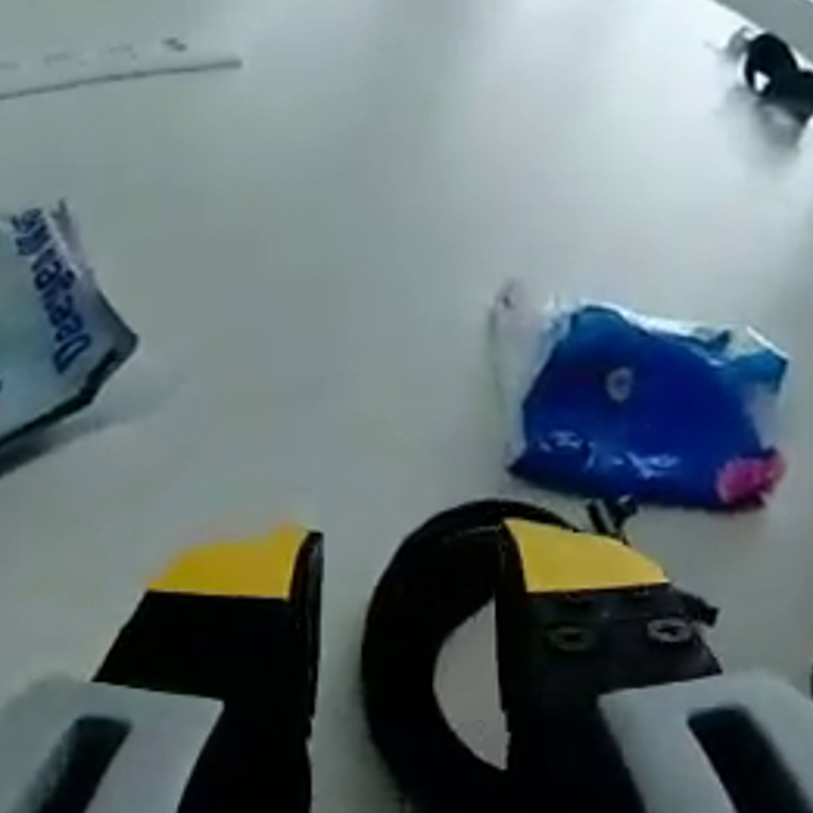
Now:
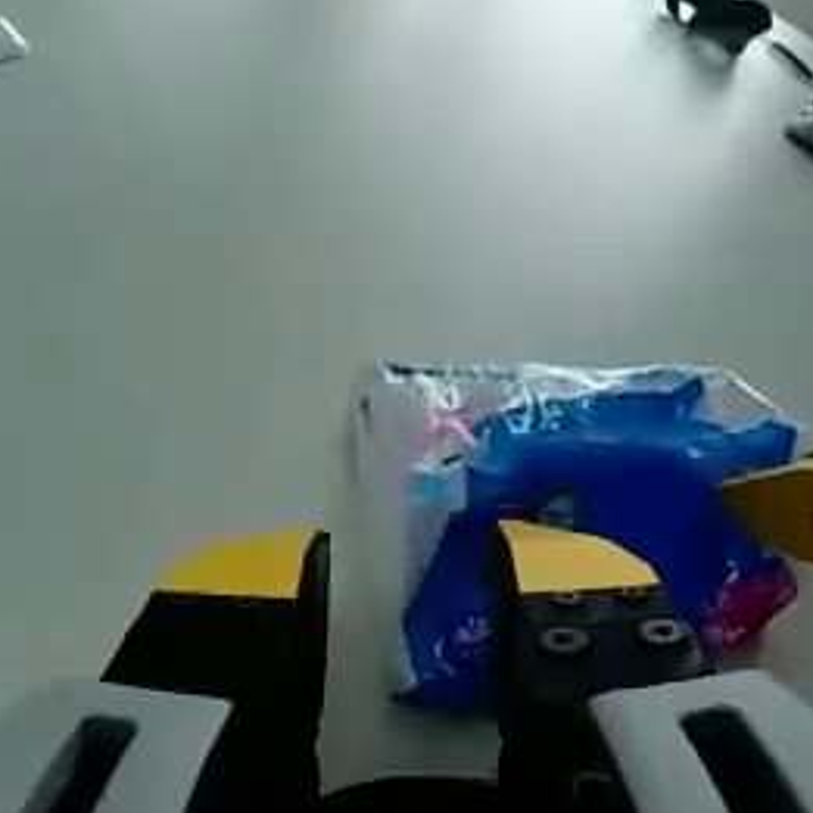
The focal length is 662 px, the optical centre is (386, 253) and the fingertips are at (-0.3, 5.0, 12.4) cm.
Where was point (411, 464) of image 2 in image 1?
[537, 325]
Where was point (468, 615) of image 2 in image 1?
[563, 428]
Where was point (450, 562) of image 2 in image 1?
[551, 382]
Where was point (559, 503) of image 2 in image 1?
[622, 371]
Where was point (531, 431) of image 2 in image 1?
[611, 316]
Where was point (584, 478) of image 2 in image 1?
[639, 359]
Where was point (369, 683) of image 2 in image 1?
[492, 456]
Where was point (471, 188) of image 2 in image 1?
[578, 197]
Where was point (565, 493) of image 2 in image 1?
[626, 366]
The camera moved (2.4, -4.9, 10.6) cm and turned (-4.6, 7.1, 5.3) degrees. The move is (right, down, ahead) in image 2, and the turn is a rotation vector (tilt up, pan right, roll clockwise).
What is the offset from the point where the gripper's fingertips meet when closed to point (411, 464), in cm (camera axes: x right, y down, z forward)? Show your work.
In image 1: (537, 325)
Lens distortion: small
Corrected for the turn = (537, 325) rotated by (4.6, -7.1, -5.3) degrees = (456, 261)
Parallax in y = 261 − 464 = -203 px
Pixels from centre = 261 − 253 = 8 px
Depth = (focal length × move down − pixels from centre × move ahead) ÷ parallax = (662 × (-4.9) − 8 × 10.6) ÷ (-203) = (-3243.8 − 84.8) ÷ (-203) = -3328.6 ÷ (-203) = 16.4 cm
Right of the camera ≈ 0.6 cm
Down from the camera ≈ 5.4 cm
Offset = (right, down, depth) − fingertips = (0.6, 5.4, 16.4) − (-0.3, 5.0, 12.4) = (0.9, 0.4, 4.0) cm
Between the fingers? no
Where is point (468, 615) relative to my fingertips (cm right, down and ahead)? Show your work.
In image 1: (563, 428)
Lens distortion: too large to triangulate
Depth ≈ 14.2 cm
Right of the camera ≈ 2.0 cm
Down from the camera ≈ 8.7 cm
Offset = (right, down, depth) − fingertips = (2.0, 8.7, 14.2) − (-0.3, 5.0, 12.4) = (2.3, 3.7, 1.8) cm
Between the fingers? no
